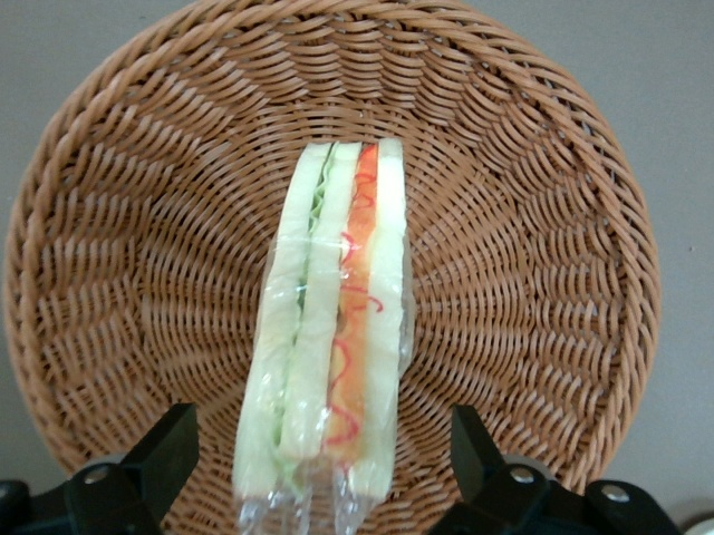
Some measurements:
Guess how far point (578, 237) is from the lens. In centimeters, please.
around 20.2 centimeters
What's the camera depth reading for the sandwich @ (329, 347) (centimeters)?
around 14.2 centimeters
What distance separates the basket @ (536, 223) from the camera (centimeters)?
around 22.2 centimeters
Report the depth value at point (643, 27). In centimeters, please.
around 22.3 centimeters
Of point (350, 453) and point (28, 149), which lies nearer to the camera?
point (350, 453)
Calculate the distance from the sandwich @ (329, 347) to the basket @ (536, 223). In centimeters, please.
around 13.7 centimeters
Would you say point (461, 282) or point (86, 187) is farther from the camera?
point (461, 282)
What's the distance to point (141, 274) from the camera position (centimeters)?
around 23.4 centimeters
